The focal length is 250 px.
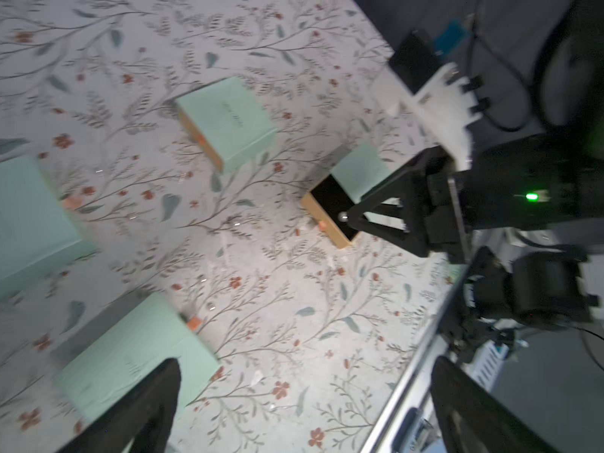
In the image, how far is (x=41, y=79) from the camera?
288 mm

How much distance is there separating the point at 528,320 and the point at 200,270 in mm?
417

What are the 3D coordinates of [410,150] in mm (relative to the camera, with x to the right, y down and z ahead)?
(204, -134, 479)

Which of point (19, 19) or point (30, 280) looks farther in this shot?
point (19, 19)

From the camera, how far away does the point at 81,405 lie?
198mm

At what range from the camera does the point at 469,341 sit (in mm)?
379

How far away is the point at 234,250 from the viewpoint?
31.0 centimetres

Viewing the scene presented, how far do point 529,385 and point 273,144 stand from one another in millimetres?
548

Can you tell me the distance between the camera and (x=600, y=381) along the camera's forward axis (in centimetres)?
47.8

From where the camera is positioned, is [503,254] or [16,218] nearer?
[16,218]

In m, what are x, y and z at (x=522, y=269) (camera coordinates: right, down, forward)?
(0.289, 0.053, 0.332)

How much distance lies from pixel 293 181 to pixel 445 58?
23.2 cm

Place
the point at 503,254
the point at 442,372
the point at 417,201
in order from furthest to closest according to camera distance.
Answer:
the point at 503,254 > the point at 417,201 > the point at 442,372

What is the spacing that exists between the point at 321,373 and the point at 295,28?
53.1cm

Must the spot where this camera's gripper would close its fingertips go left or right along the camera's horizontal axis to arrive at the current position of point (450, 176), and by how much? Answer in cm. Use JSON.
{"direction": "right", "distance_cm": 9.1}

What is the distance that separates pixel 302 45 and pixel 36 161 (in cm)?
41.5

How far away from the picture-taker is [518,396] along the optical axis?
0.40 m

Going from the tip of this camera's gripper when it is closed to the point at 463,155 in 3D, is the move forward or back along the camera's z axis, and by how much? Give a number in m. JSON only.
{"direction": "forward", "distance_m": 0.074}

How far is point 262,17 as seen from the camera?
17.42 inches

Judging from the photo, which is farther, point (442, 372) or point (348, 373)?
point (348, 373)

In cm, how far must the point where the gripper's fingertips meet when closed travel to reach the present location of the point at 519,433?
6.2

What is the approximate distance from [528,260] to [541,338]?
240 millimetres

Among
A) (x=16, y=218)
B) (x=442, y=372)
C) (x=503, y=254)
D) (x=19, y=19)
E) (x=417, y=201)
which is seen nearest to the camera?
(x=442, y=372)

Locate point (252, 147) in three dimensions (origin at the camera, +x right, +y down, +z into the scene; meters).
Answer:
(-0.064, -0.096, 0.329)

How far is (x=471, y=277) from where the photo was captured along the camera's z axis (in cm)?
42.6

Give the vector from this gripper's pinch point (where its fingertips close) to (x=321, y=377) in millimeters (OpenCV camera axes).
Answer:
(23, 118, 208)

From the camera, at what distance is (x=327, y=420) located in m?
0.29
